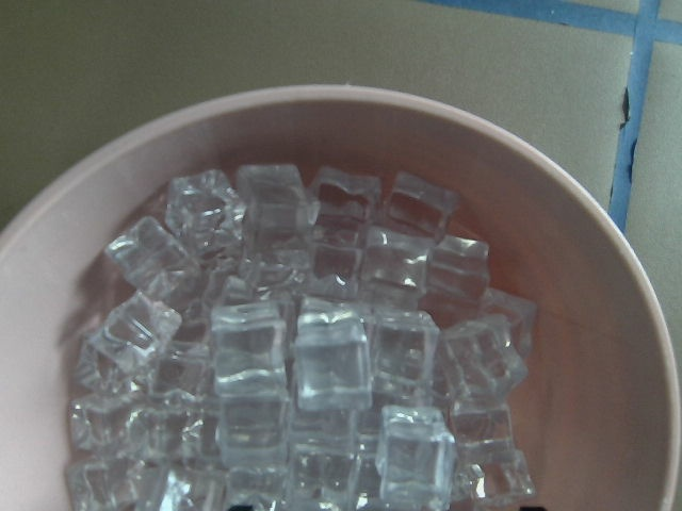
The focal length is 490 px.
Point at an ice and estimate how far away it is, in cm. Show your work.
Location: (205, 213)
Opposite edges: (205, 171), (205, 259)
Span in the image = 259 - 171 = 88 px
True span ≈ 2.8 cm
Distance = focal length × true span / span in the image = 490 × 2.8 / 88 = 15.6 cm
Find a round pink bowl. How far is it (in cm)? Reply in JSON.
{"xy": [595, 409], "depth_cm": 16.7}
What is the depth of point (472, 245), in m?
0.177
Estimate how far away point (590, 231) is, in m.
0.136
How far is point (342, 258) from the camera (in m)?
0.167
